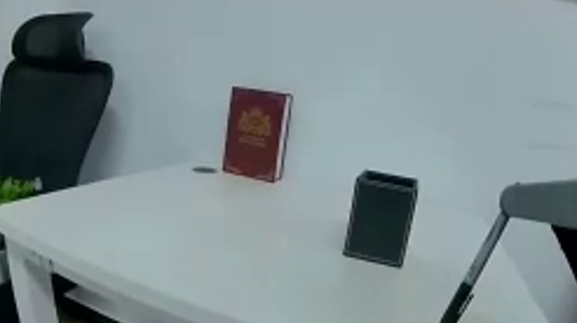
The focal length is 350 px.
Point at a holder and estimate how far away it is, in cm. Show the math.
Location: (381, 218)
Edges: (351, 213), (411, 224)
Apparent span = sqrt((411 - 351)^2 + (224 - 213)^2) = 61 px
Real span ≈ 8.5 cm
Depth = focal length * real span / apparent span = 350 * 8.5 / 61 = 48.8 cm
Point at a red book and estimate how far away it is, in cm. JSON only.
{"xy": [259, 134], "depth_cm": 86.0}
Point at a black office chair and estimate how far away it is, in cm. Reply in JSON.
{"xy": [38, 127], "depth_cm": 85.2}
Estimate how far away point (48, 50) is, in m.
0.83
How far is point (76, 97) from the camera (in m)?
0.85
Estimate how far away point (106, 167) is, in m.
1.06
